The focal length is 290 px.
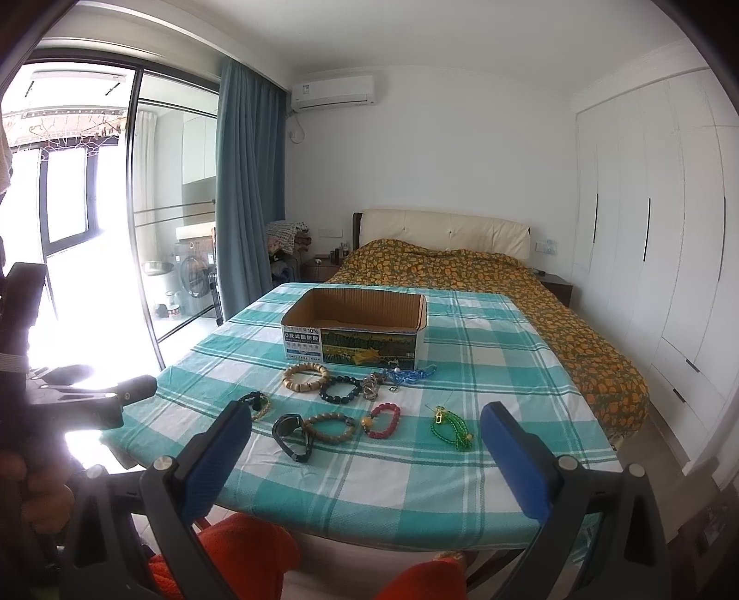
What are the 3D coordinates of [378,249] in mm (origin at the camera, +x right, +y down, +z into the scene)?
(122, -602, 2403)

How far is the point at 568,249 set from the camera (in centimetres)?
234.4

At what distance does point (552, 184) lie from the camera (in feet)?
6.998

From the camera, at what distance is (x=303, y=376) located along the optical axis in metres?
0.526

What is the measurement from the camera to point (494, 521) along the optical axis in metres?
0.238

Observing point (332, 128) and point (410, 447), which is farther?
point (332, 128)

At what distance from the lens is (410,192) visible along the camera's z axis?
8.176ft

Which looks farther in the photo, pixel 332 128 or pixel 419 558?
pixel 332 128

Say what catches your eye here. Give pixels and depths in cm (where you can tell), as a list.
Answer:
- green bracelet [450,434]
- glass sliding door [92,231]
- box [355,330]: 52.4 cm
- bed [485,272]: 219.5 cm

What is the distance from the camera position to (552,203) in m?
2.213

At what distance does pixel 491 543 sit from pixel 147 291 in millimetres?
3433

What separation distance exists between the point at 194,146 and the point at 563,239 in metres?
3.957

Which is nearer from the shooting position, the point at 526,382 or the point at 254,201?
the point at 526,382

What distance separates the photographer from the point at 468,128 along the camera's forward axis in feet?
6.946

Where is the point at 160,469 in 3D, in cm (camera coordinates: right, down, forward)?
(-6.6, 4.9, 6.5)

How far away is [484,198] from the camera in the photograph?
2363 mm

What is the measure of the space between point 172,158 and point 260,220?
166.2 centimetres

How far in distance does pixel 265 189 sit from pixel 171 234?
125.2 cm
